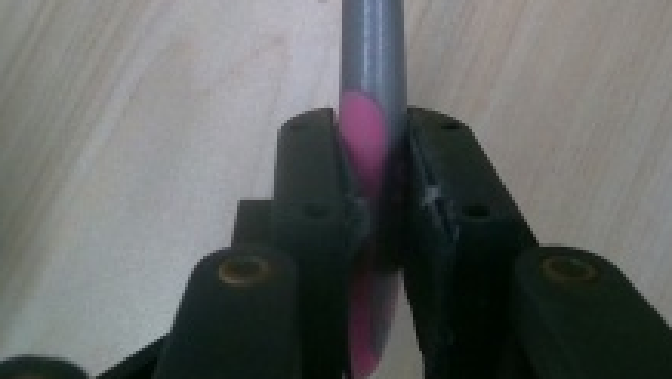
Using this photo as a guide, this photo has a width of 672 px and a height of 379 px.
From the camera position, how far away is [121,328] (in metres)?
0.151

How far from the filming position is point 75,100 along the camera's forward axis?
153 millimetres

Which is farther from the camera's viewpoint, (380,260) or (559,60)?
(559,60)

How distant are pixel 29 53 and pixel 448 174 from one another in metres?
0.118

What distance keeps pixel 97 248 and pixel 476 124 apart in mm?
91

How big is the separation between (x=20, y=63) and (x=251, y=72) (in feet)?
0.184

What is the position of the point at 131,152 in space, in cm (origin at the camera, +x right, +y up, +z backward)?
(-4.8, 0.9, -15.3)

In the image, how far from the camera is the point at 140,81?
15.3 centimetres

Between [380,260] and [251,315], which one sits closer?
[251,315]

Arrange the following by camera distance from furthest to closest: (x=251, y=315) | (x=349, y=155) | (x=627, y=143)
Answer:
(x=627, y=143), (x=349, y=155), (x=251, y=315)

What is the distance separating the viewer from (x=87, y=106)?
6.03 inches

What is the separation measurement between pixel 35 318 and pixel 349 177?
3.96 inches

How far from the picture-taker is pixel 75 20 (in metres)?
0.154

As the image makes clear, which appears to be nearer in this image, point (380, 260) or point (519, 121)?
point (380, 260)

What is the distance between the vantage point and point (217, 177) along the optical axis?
152 millimetres

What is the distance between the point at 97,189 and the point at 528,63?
0.103 metres

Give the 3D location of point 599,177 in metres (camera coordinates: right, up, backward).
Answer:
(0.058, 0.003, -0.151)

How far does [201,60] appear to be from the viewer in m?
0.153

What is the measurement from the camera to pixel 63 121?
15.3 cm

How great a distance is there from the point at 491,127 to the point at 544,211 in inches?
0.85

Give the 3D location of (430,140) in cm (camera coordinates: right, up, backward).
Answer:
(1.2, 0.7, -8.7)

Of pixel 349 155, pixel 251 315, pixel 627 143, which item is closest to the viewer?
pixel 251 315

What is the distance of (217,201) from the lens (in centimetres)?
15.2
